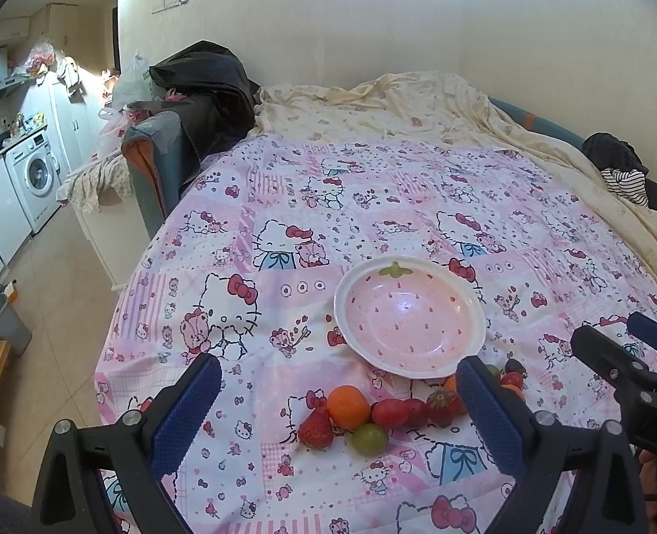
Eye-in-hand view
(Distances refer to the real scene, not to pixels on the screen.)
How much distance lies between the point at 354,341 and the point at 273,474, point to point?
0.165 meters

How much distance lies between the point at 404,128 and the point at 498,315, point to point?
0.954 meters

How much distance lies between the point at 524,282 and the point at 510,82, point to point?
1.376 meters

is the camera less than 0.6 meters away from the point at 510,82
True or false?
false

What's the distance from my viewpoint to the point at 524,282?
0.386 meters

What's the distance from my viewpoint to the point at 133,238?
0.728 meters

Tell me the distance between the camera and the point at 404,128.
1.062 meters

Hey, which is nearer the camera, the point at 273,474 or the point at 354,341?
the point at 273,474

